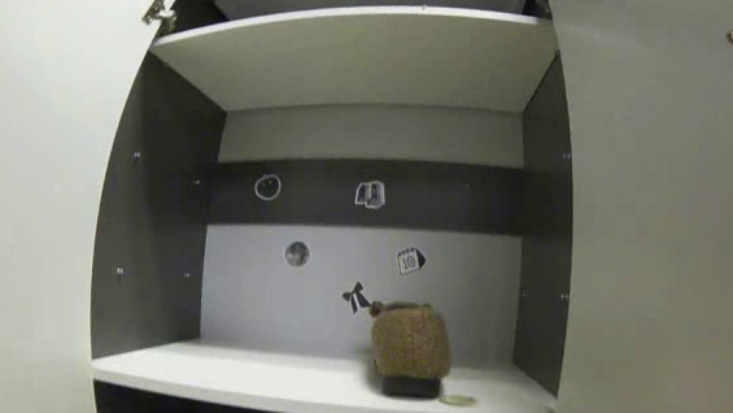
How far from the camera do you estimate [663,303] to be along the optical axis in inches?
6.66

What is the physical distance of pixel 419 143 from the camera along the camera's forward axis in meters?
0.630

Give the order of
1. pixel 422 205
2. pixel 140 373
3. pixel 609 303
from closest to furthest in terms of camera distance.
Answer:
pixel 609 303
pixel 140 373
pixel 422 205

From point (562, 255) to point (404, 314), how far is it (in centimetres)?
17.9

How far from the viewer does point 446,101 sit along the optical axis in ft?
2.069

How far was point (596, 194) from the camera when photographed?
27.3 centimetres

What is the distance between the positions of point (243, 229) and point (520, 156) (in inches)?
17.41

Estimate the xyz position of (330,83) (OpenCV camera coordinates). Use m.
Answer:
(-0.055, -0.214, 0.602)

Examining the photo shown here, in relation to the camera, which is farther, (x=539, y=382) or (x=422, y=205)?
(x=422, y=205)

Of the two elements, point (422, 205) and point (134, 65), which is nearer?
point (134, 65)

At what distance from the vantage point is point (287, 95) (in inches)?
25.31

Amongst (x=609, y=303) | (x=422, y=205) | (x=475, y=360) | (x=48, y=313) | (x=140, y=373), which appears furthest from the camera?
(x=422, y=205)

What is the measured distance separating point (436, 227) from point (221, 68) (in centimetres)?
40.9

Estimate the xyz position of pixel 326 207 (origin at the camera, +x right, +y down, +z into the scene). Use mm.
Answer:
(-59, 0, 619)

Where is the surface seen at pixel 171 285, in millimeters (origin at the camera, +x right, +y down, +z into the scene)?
(-275, 109, 530)

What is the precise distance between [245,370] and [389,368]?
0.169 m

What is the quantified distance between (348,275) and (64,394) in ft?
1.356

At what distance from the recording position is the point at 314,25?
0.450m

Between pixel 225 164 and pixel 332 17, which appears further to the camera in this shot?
pixel 225 164

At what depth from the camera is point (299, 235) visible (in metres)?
0.612

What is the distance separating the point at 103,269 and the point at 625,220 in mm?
482

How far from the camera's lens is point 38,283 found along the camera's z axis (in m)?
0.288

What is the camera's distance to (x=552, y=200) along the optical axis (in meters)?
0.436
